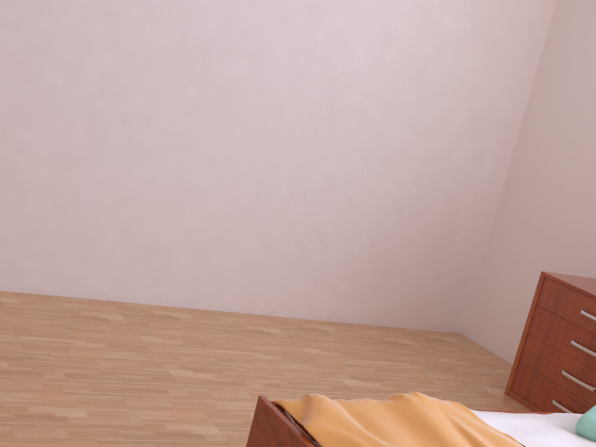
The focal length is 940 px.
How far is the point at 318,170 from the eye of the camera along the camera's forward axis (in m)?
4.73

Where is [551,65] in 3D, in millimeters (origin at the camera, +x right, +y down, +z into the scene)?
(1367, -851, 5095)

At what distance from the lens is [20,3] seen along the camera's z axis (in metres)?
3.89

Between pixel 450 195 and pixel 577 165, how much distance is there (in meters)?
0.69

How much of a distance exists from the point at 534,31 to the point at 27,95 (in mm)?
2712

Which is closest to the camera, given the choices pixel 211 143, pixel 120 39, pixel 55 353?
pixel 55 353

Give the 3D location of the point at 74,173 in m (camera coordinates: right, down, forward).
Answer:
(-0.99, -0.22, 4.17)

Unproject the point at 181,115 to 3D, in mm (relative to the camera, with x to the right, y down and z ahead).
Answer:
(-534, -495, 4326)

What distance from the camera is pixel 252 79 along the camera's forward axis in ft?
14.6

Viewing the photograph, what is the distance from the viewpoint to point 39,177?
13.5 feet

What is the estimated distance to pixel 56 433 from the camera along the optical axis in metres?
2.91

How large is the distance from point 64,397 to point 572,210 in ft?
9.24

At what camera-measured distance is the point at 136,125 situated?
424 cm

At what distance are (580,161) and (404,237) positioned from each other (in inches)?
38.9

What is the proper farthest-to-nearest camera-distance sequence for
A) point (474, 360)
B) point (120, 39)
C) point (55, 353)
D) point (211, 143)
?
1. point (474, 360)
2. point (211, 143)
3. point (120, 39)
4. point (55, 353)

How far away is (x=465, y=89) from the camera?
16.4ft

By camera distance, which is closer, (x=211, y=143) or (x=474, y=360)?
(x=211, y=143)

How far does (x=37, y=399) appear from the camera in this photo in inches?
123

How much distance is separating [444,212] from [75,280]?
2035 mm

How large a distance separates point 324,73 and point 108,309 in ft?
5.02

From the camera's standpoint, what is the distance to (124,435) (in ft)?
9.88

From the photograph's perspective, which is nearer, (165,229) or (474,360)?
(165,229)
